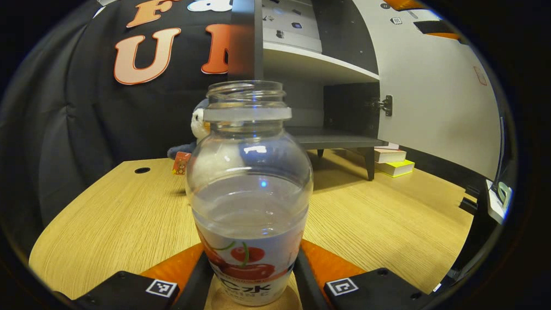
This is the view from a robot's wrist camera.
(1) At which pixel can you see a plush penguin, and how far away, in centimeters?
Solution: x=197, y=127, 28.3 cm
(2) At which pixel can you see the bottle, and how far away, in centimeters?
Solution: x=250, y=193, 7.3 cm
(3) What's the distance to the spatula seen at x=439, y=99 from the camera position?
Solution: The camera can't see the spatula from here.
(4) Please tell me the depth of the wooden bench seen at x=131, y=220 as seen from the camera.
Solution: Looks like 21.0 cm.
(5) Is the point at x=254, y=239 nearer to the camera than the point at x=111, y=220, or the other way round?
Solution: Pretty sure it's the point at x=254, y=239.
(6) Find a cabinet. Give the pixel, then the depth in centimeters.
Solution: x=339, y=81, 46.8 cm
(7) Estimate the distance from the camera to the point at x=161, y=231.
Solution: Roughly 21.0 cm.
